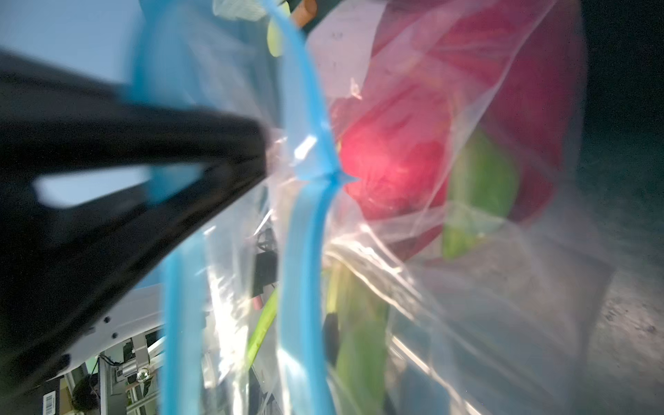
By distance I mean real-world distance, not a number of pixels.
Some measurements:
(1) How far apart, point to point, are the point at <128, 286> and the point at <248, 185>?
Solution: 4.1 centimetres
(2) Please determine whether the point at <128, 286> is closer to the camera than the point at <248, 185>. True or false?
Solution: True.
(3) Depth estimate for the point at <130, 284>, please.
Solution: Approximately 6.2 centimetres.
